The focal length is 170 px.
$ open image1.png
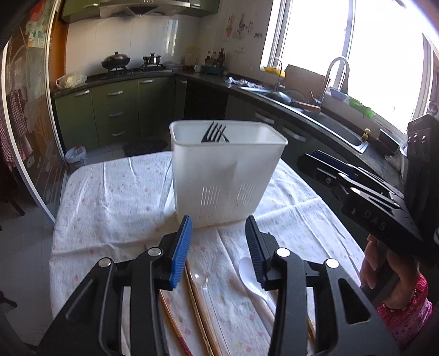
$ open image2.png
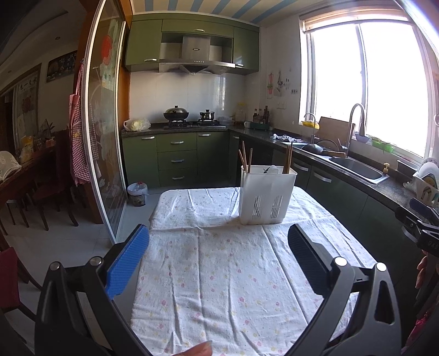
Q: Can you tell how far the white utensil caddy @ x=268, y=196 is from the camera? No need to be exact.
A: 43 cm
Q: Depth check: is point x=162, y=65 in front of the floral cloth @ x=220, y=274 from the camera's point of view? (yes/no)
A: no
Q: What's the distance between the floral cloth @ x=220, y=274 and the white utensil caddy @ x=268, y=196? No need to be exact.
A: 23 cm
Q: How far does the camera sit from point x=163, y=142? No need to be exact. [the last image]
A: 183 cm
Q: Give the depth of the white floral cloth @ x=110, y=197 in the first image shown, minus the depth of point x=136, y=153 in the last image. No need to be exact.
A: -149 cm
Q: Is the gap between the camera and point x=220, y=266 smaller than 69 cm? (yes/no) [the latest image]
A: yes
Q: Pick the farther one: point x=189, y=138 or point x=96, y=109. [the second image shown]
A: point x=189, y=138
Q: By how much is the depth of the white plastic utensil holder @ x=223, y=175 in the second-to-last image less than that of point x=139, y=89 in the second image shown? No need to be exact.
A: 173 cm
